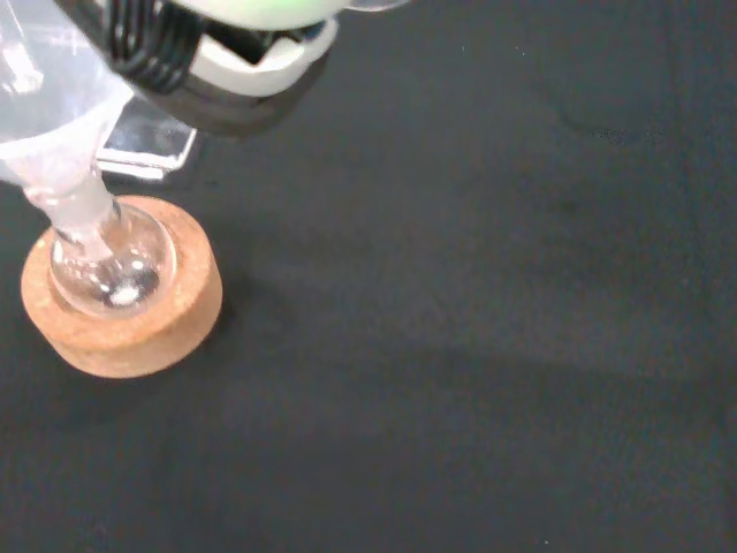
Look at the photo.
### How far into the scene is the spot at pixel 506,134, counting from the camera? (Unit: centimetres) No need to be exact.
It's roughly 40 centimetres from the lens.

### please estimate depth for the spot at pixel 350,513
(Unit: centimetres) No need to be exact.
Maybe 28 centimetres.

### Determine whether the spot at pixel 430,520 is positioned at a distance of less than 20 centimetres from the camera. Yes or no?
no

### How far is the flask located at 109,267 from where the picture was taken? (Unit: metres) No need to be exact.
Roughly 0.30 metres from the viewpoint.

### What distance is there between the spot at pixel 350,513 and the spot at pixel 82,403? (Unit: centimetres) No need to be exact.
Around 13 centimetres.

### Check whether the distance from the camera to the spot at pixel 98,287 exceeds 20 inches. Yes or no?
no

